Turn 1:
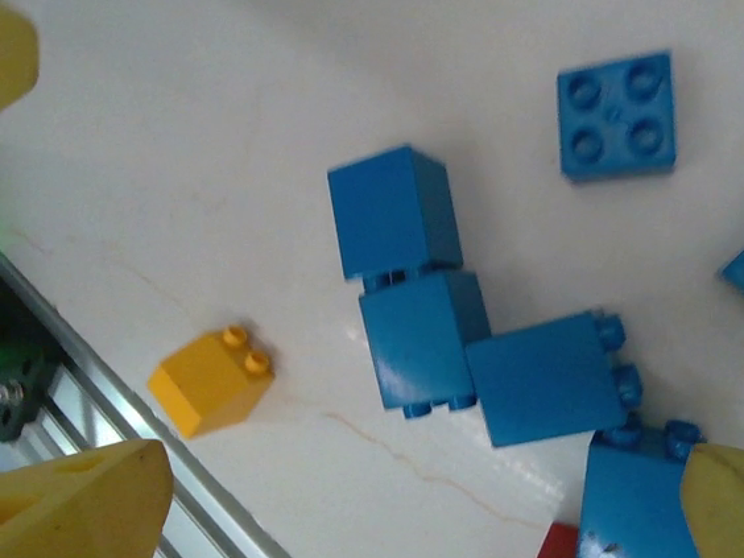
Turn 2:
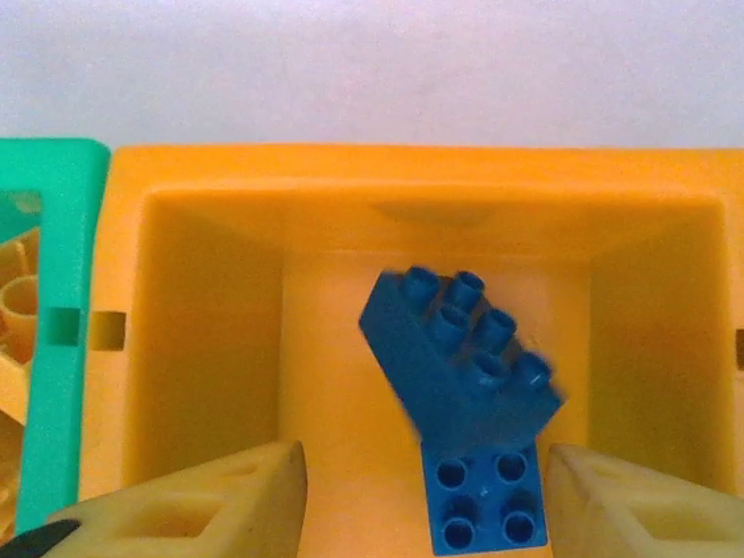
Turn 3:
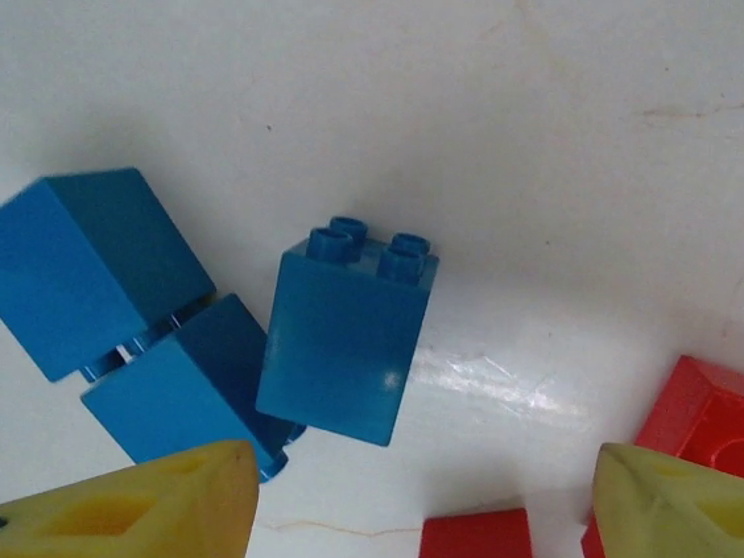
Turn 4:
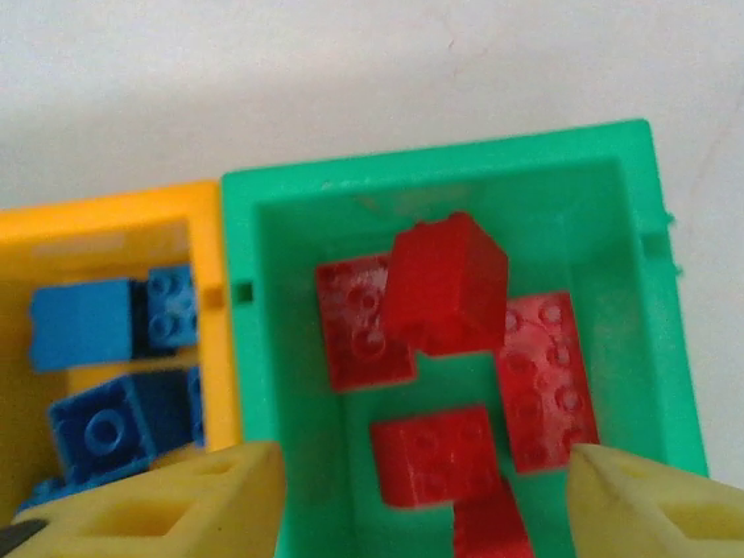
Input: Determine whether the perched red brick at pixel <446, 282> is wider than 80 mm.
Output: no
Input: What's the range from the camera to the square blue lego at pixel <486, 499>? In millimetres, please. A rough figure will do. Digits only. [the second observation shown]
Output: 135
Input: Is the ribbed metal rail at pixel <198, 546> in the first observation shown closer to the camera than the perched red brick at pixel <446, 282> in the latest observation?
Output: no
